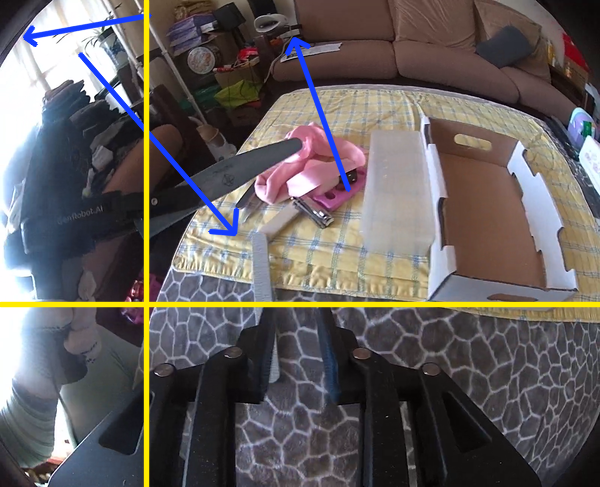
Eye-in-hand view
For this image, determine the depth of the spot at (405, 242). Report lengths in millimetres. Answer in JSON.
{"answer_mm": 207}
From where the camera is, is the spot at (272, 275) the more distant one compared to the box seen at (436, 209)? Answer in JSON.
{"answer": true}
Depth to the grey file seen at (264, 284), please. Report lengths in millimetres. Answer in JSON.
{"answer_mm": 245}
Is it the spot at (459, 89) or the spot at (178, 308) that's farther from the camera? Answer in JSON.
{"answer": "spot at (459, 89)"}
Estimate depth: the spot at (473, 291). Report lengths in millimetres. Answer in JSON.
{"answer_mm": 151}
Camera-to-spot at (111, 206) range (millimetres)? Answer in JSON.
{"answer_mm": 105}
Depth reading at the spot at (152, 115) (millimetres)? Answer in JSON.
{"answer_mm": 676}
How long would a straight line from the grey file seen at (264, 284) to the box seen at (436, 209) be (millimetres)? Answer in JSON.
{"answer_mm": 193}
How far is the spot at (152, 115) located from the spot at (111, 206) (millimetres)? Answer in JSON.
{"answer_mm": 887}
